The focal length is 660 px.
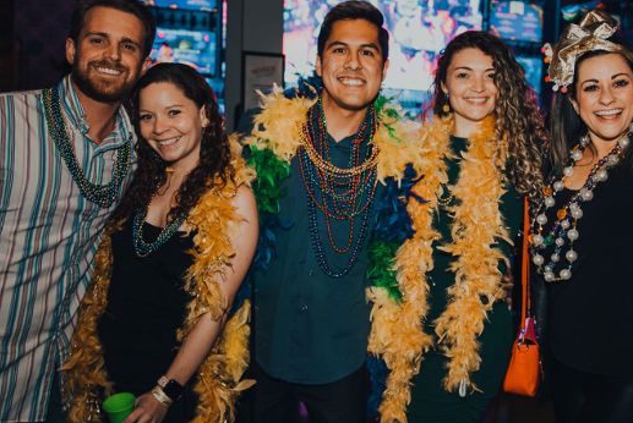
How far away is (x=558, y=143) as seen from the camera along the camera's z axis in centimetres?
186

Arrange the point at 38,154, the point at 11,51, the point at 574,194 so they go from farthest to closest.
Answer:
the point at 11,51 → the point at 574,194 → the point at 38,154

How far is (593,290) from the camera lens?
5.33 ft

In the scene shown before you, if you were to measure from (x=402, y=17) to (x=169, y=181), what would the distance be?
10.4m

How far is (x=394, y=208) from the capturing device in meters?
1.78

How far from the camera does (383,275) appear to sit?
177 centimetres

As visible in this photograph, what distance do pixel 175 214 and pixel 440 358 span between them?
808 millimetres

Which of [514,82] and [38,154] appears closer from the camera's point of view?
[38,154]

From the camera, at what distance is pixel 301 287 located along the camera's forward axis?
5.66ft

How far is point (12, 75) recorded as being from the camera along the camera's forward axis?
1022 cm

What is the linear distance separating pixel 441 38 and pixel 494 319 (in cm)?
1051

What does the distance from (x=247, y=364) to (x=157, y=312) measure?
0.33 meters

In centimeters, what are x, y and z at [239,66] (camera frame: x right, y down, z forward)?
(-45, -85, 381)

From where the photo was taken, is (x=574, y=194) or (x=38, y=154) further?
(x=574, y=194)

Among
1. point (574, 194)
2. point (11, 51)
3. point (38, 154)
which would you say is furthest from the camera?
point (11, 51)

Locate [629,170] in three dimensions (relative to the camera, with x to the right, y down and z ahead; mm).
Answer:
(799, -105, 1642)

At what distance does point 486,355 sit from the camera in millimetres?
1811

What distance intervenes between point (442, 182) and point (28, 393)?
3.82ft

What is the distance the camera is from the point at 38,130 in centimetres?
148

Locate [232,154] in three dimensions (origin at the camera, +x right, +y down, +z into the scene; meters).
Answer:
(-0.23, -0.15, 1.77)

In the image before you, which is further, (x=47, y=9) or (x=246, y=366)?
(x=47, y=9)

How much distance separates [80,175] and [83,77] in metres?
0.23

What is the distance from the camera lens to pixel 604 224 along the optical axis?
1628 millimetres
